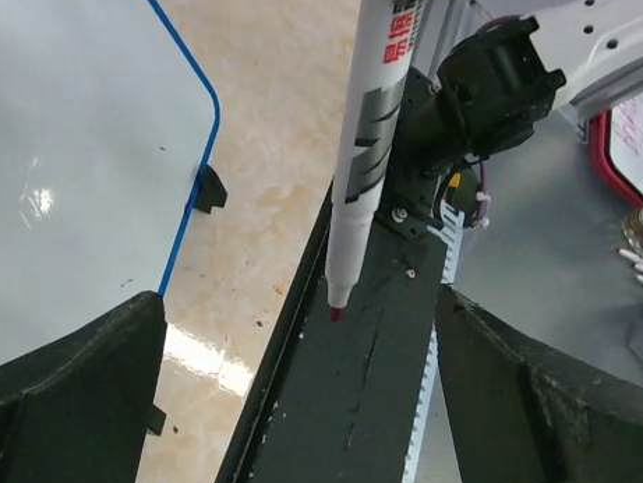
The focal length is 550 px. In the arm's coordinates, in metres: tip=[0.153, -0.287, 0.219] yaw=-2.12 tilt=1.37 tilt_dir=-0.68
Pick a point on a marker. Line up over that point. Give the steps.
Marker: at (387, 23)
Where the gripper would land: (296, 304)
Error right in the picture ≈ -0.028 m (as if seen from straight overhead; perspective puts the point's pixel right of the landing spot)
Error up in the picture ≈ 0.019 m
Picture right, in the arm's axes = (cos(yaw), sin(yaw)) = (cos(-2.12), sin(-2.12)) = (-0.522, -0.853)
Picture up, in the arm's axes = (-sin(yaw), cos(yaw)) = (0.853, -0.522)
Move = error right · picture right + error up · picture up = -0.028 · (-0.522, -0.853) + 0.019 · (0.853, -0.522) = (0.031, 0.014) m
Goal = tip + move = (0.153, -0.287) + (0.031, 0.014) = (0.184, -0.273) m
Length of the move = √(0.031² + 0.014²) = 0.034 m
Lined up to begin with (within 0.02 m)? 0.034 ≥ 0.02, so no
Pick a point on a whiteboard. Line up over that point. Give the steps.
Whiteboard: at (29, 110)
Where the gripper would land: (296, 304)
Error right in the picture ≈ -0.077 m
Error up in the picture ≈ 0.105 m
Picture right, in the arm's axes = (cos(yaw), sin(yaw)) = (cos(-2.12), sin(-2.12)) = (-0.522, -0.853)
Picture up, in the arm's axes = (-sin(yaw), cos(yaw)) = (0.853, -0.522)
Move = error right · picture right + error up · picture up = -0.077 · (-0.522, -0.853) + 0.105 · (0.853, -0.522) = (0.130, 0.011) m
Goal = tip + move = (0.153, -0.287) + (0.130, 0.011) = (0.283, -0.276) m
Length of the move = √(0.130² + 0.011²) = 0.130 m
Lined up to begin with (within 0.02 m)? 0.130 ≥ 0.02, so no
